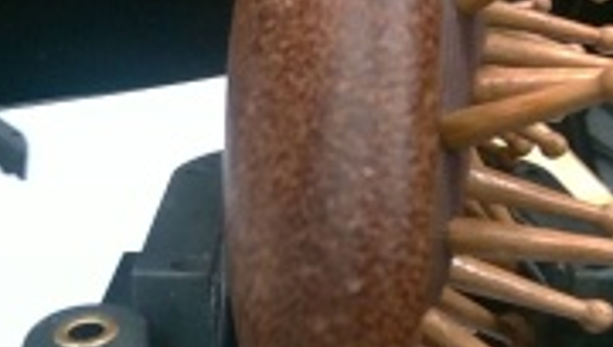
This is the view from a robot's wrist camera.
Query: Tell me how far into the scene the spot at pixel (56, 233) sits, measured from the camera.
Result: It's 18.7 inches away.
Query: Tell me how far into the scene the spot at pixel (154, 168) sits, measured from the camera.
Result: It's 20.8 inches away.
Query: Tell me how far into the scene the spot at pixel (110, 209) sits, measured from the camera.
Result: It's 19.5 inches away.
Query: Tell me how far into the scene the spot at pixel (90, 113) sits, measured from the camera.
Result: It's 22.2 inches away.
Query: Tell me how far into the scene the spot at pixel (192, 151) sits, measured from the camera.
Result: It's 21.6 inches away.
